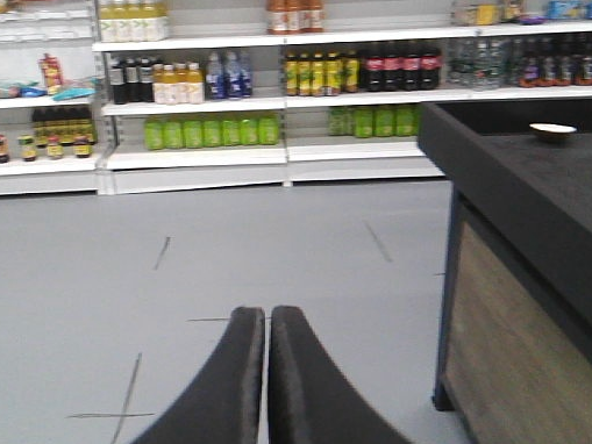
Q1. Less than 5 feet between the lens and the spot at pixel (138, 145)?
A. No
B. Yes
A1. A

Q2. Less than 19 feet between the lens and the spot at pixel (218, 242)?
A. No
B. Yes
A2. B

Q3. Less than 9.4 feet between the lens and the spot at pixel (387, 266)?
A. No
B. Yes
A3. B

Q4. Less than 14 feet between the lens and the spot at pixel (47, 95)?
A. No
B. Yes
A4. B

